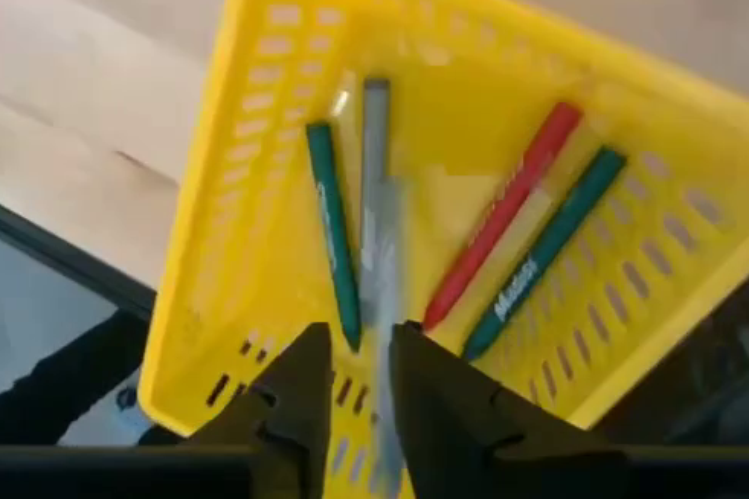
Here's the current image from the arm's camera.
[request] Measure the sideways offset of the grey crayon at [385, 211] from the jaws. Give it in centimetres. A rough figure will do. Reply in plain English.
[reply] Seen from the wrist camera, the grey crayon at [385, 211] is offset from the fingertips by 1 cm right.
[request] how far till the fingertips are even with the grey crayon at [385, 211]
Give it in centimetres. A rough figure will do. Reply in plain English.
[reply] Ignoring sideways offset, the grey crayon at [385, 211] is ahead of the fingertips along the gripper's pointing direction by 6 cm.
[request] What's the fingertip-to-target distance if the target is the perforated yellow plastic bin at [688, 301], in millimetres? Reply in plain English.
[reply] The perforated yellow plastic bin at [688, 301] sits 65 mm from the gripper's fingertips.
